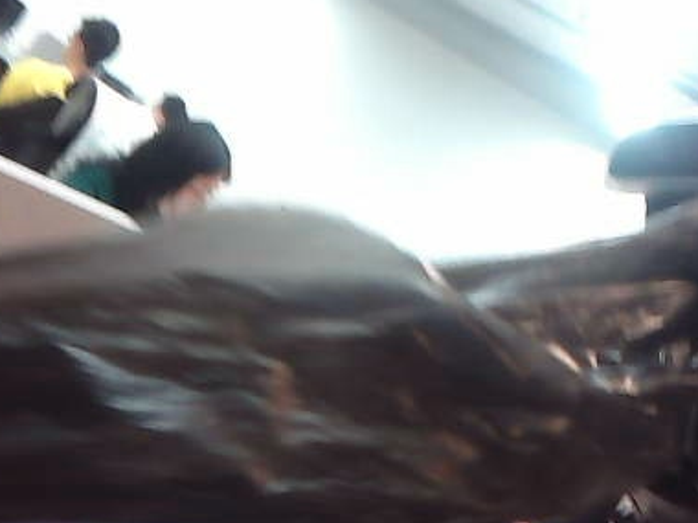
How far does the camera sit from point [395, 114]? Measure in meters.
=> Point [395, 114] sits about 5.30 m away.
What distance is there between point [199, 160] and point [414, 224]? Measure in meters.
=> Looks like 3.16 m.
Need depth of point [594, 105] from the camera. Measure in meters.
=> Approximately 5.14 m.
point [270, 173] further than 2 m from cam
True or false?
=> true
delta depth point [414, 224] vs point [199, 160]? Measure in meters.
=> Roughly 3.07 m.
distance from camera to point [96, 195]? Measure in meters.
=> The camera is 1.99 m from point [96, 195].
